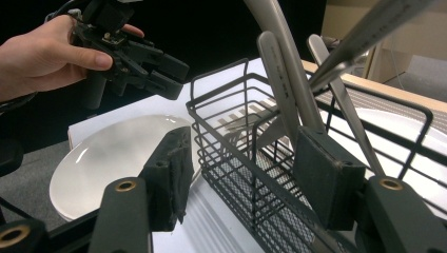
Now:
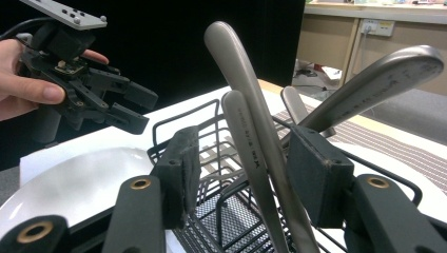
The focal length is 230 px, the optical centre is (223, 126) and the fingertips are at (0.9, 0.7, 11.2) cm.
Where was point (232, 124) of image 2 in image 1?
[266, 61]
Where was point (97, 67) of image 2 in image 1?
[135, 40]
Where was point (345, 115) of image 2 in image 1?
[364, 46]
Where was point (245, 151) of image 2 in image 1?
[276, 83]
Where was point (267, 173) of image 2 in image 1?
[295, 105]
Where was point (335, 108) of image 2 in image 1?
[355, 39]
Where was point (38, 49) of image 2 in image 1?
[88, 22]
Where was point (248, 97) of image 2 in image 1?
[279, 38]
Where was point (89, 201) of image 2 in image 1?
[130, 160]
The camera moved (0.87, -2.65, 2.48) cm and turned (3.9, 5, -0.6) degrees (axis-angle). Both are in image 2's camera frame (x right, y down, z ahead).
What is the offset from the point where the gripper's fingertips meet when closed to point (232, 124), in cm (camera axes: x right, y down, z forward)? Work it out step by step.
Match in image 1: (266, 61)
Lens distortion: small
Corrected for the turn = (266, 61) rotated by (-3.9, -5, 0.6) degrees = (246, 79)
Parallax in y = 79 − 124 = -45 px
Pixels from centre = 79 − 126 = -47 px
Depth = (focal length × move down − pixels from centre × move ahead) ÷ parallax = (230 × (-2.65) − (-47) × 2.48) ÷ (-45) = (-609.5 − (-116.56)) ÷ (-45) = -492.94 ÷ (-45) = 11.0 cm
Right of the camera = (x − centre x) × depth ÷ focal length = (232 − 223) × 11.0 ÷ 230 = 0.4 cm
Down from the camera = (y − centre y) × depth ÷ focal length = (124 − 126) × 11.0 ÷ 230 = -0.1 cm
From the fingertips = (right, down, depth) − fingertips = (0.4, -0.1, 11.0) − (0.9, 0.7, 11.2) = (-0.5, -0.8, -0.2) cm
Between the fingers? yes
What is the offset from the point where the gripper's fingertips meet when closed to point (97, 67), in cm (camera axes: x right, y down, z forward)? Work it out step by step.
Match in image 1: (135, 40)
Lens distortion: small
Corrected for the turn = (135, 40) rotated by (-3.9, -5, 0.6) degrees = (114, 54)
Parallax in x = 114 − 97 = 17 px
Pixels from centre = 114 − 223 = -109 px
Depth = (focal length × move right − pixels from centre × move ahead) ÷ parallax = (230 × 0.87 − (-109) × 2.48) ÷ 17 = (200.1 − (-270.32)) ÷ 17 = 470.42 ÷ 17 = 27.7 cm
Right of the camera = (x − centre x) × depth ÷ focal length = (97 − 223) × 27.7 ÷ 230 = -15.2 cm
Down from the camera = (y − centre y) × depth ÷ focal length = (67 − 126) × 27.7 ÷ 230 = -7.1 cm
From the fingertips = (right, down, depth) − fingertips = (-15.2, -7.1, 27.7) − (0.9, 0.7, 11.2) = (-16.1, -7.8, 16.5) cm
Between the fingers? no
